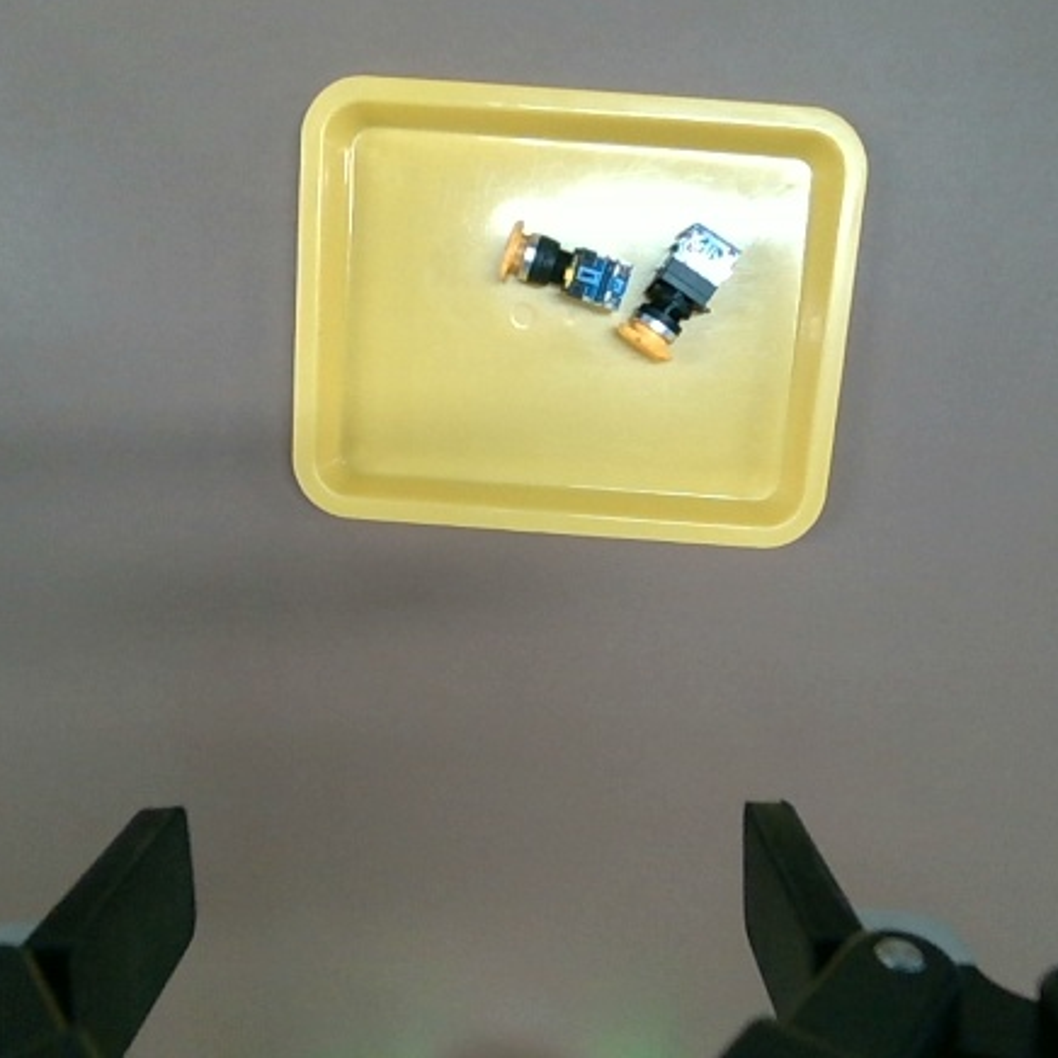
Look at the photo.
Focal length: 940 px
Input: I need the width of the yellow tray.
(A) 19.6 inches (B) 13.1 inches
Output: B
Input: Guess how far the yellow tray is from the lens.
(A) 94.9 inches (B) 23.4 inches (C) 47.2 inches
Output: B
